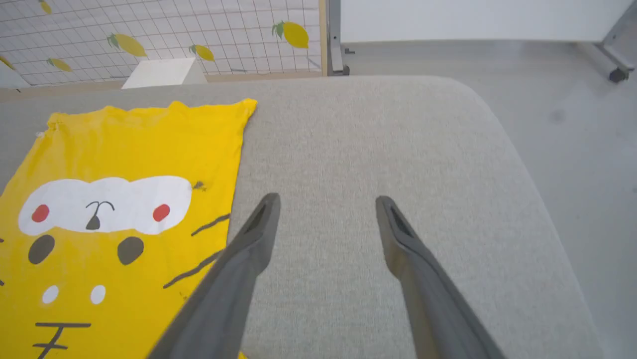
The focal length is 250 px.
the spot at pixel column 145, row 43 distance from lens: 0.84 m.
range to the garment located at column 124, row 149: 0.34 m.
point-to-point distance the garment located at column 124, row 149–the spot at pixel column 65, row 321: 0.22 m.
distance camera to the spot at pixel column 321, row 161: 0.32 m.
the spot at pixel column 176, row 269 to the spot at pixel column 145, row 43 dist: 0.94 m.
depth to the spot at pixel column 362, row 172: 0.31 m.
